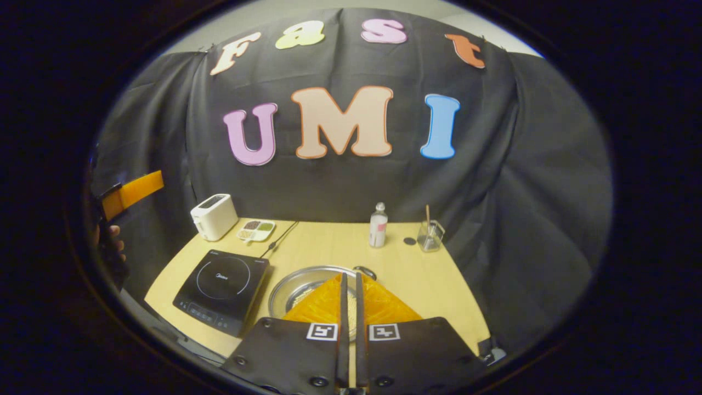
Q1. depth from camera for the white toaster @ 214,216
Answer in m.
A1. 0.595

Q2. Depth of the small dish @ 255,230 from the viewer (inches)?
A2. 28.0

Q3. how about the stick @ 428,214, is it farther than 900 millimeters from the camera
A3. no

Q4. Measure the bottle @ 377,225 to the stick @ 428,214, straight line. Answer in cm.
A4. 22.4

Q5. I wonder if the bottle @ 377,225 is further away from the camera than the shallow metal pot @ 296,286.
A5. yes

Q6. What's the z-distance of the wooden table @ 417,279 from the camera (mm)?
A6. 500

